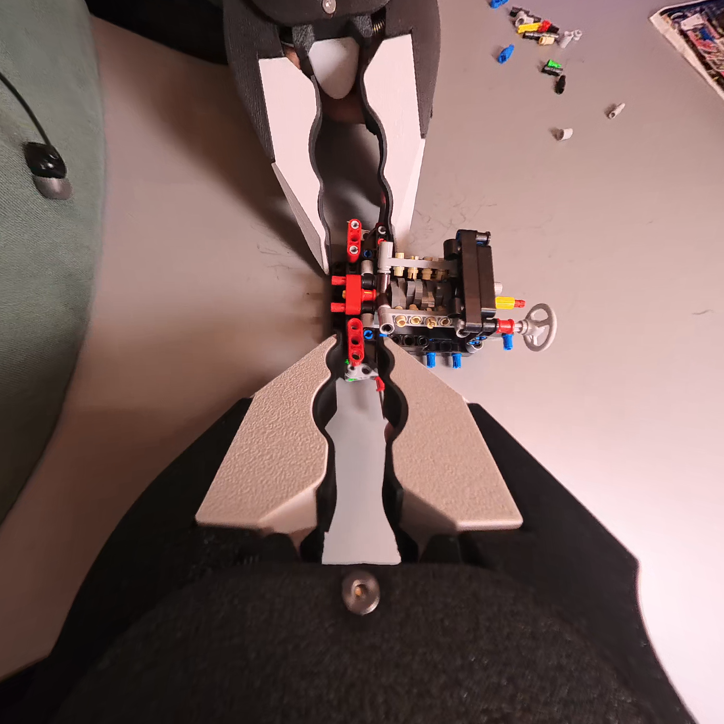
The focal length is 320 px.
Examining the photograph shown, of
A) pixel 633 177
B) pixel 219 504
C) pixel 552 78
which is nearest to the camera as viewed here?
pixel 219 504

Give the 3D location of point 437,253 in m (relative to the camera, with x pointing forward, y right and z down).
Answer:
(0.219, 0.052, -0.073)

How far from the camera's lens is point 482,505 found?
66mm

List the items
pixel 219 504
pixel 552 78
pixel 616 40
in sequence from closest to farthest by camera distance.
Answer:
pixel 219 504, pixel 552 78, pixel 616 40

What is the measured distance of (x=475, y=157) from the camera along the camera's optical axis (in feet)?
0.81

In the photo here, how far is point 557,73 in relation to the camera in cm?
27.6

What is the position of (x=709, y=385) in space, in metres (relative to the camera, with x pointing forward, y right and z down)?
(0.211, 0.232, 0.016)

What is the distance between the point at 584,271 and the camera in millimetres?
226

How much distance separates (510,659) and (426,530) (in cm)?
2.8

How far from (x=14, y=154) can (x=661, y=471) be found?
39.0cm

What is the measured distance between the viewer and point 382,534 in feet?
0.55

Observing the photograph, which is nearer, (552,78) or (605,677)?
(605,677)

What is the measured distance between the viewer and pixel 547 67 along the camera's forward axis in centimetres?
27.4

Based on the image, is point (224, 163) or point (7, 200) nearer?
point (7, 200)

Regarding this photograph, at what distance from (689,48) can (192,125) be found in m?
0.45

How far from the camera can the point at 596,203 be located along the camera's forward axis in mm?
244

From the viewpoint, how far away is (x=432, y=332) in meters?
0.18

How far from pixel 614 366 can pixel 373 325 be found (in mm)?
166

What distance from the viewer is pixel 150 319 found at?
18.7cm

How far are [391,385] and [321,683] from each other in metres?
0.07

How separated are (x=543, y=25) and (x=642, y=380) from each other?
31.6 centimetres

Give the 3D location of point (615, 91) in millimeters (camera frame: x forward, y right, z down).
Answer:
(281, 220, -233)

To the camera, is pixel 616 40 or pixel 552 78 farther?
pixel 616 40
